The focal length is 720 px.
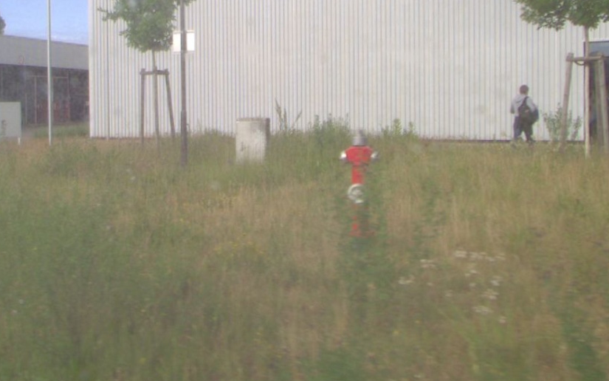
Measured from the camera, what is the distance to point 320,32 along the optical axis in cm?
2443

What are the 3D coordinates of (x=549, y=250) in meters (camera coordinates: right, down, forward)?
(2.12, 0.49, 6.90)

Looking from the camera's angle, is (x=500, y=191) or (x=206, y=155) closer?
(x=500, y=191)

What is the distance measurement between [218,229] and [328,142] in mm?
6528

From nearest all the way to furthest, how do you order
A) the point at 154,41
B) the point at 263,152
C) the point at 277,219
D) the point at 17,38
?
the point at 277,219 → the point at 263,152 → the point at 154,41 → the point at 17,38

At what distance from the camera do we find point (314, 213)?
9023 mm

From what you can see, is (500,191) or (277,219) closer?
(277,219)

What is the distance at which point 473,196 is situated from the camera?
10179mm

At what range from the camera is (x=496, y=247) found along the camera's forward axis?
7.29 m

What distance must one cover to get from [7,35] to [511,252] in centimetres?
4242

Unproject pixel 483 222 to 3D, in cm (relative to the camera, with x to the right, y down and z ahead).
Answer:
(189, 31, 830)

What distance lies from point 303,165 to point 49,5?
1066 cm

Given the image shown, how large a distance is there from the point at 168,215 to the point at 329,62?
17.0 metres

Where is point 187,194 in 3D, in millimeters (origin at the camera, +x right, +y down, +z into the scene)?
(-1751, 65, 10730)

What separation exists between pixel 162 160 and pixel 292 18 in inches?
448

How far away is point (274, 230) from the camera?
7.75 metres

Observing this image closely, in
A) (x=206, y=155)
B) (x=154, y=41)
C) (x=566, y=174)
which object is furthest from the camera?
(x=154, y=41)

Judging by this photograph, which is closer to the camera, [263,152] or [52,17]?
[263,152]

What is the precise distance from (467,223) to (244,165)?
5.23 metres

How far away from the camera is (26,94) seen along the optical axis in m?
45.5

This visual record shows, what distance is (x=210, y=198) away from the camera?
10778 millimetres

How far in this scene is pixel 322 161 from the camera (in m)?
13.6

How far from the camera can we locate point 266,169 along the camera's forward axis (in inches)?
481
